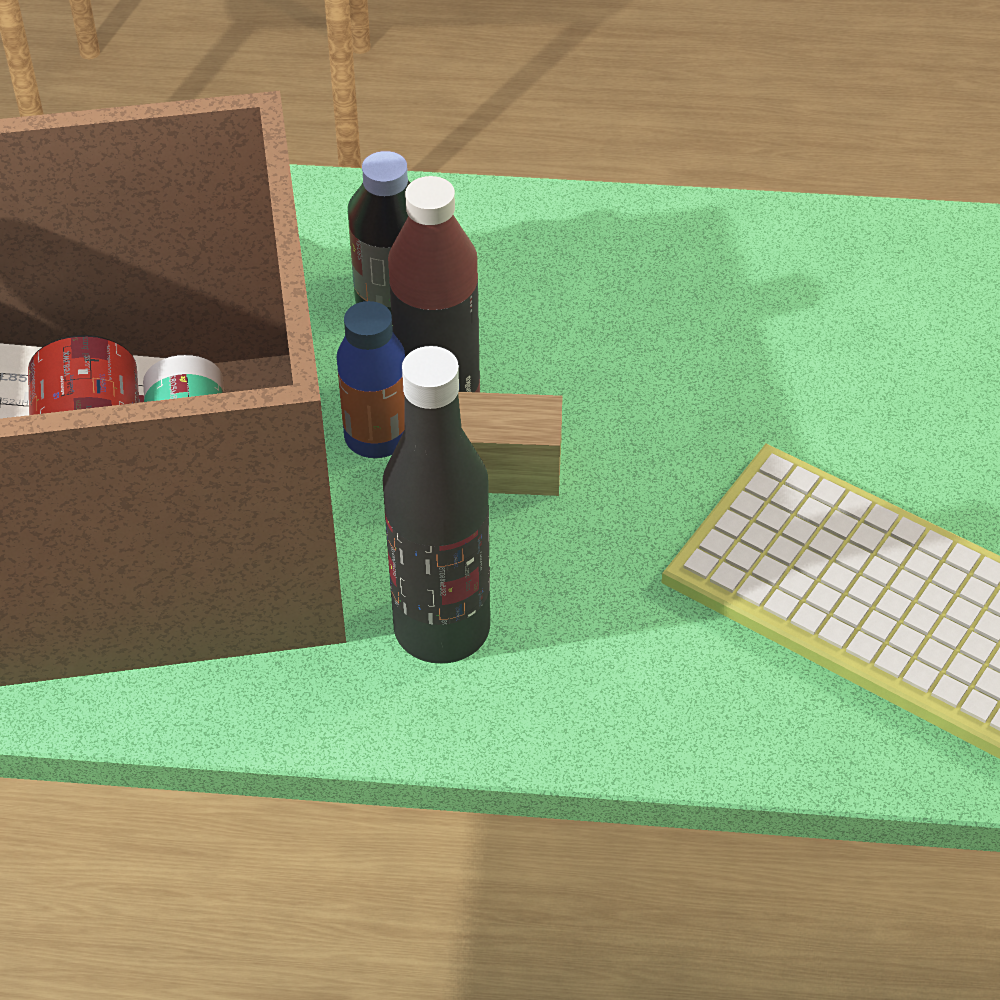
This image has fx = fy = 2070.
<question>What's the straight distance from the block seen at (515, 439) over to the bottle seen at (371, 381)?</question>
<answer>approximately 0.3 feet</answer>
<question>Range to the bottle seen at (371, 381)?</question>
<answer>approximately 4.3 feet</answer>
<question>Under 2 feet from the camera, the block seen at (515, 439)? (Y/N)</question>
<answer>N</answer>
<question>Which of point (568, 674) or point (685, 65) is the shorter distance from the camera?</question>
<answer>point (568, 674)</answer>
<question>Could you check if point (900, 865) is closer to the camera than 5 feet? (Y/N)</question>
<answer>N</answer>
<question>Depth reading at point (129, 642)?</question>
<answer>approximately 4.1 feet</answer>
